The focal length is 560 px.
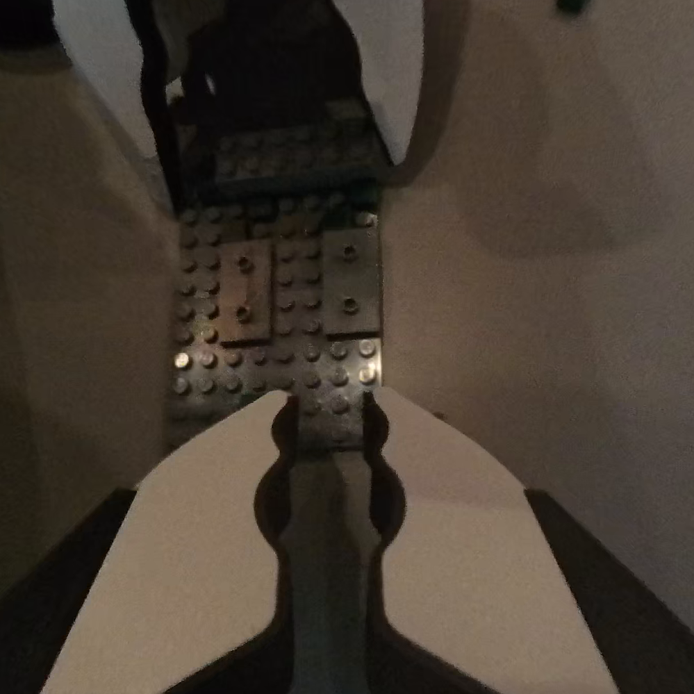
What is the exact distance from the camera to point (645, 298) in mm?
158

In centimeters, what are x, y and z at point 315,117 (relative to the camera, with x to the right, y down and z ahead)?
(-1.1, -7.2, 19.8)

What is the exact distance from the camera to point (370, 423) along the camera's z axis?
0.388 feet

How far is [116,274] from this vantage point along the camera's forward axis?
0.19m

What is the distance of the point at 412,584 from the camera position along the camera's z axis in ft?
0.24

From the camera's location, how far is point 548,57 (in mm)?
190

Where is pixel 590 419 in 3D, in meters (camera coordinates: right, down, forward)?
(0.064, 0.021, 0.149)

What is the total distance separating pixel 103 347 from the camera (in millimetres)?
182

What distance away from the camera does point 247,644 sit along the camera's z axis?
6.4 cm

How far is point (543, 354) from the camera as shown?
0.16m

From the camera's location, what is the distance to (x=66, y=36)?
0.17 meters
